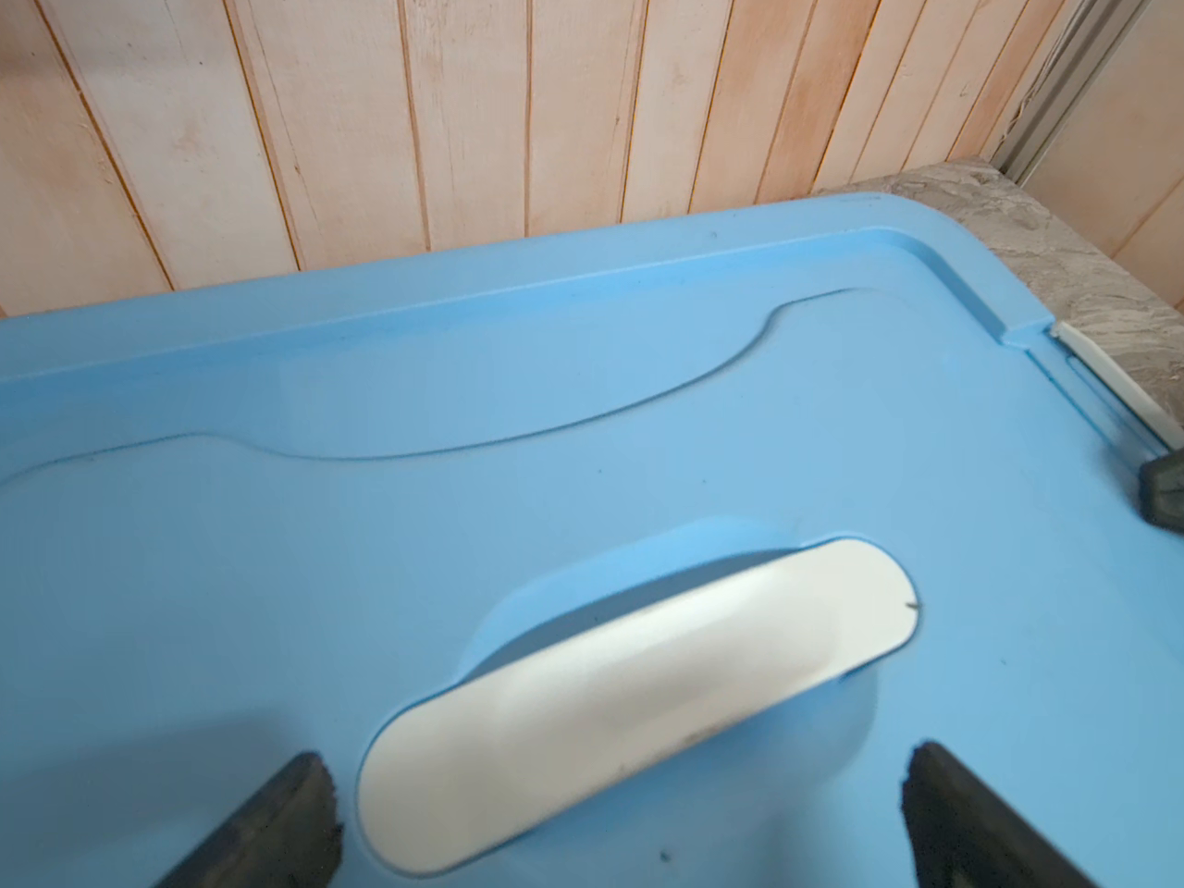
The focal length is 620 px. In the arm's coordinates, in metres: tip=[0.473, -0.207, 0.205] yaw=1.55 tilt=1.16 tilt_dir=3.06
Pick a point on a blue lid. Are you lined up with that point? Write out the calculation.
Blue lid: pixel (139, 539)
Going straight down, the gripper lands at: (600, 808)
Error right in the image ≈ -0.091 m
Error up in the image ≈ 0.042 m
Image right, in the arm's axes = (cos(yaw), sin(yaw)) = (cos(1.55), sin(1.55)) = (0.021, 1.000)
Image up, in the arm's axes = (-sin(yaw), cos(yaw)) = (-1.000, 0.021)
Move = error right * image right + error up * image up = -0.091 * (0.021, 1.000) + 0.042 * (-1.000, 0.021) = (-0.044, -0.090) m
Goal = tip + move = (0.473, -0.207) + (-0.044, -0.090) = (0.429, -0.297) m
Distance to move = sqrt((-0.044)^2 + (-0.090)^2) = 0.100 m
Lined up (within 0.02 m)? 0.100 >= 0.02, so no
